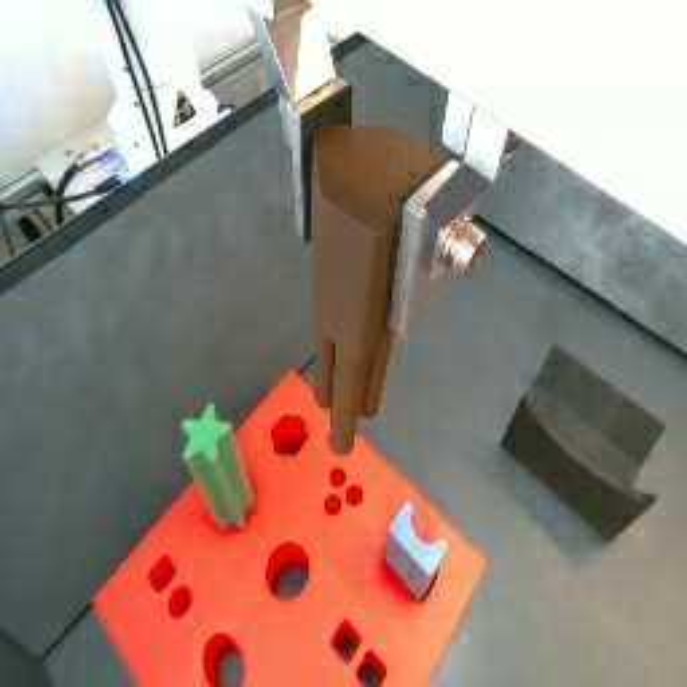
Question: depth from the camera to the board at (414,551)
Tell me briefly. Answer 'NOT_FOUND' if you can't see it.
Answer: Roughly 30.4 cm.

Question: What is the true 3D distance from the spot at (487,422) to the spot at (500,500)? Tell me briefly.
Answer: They're about 6.8 cm apart.

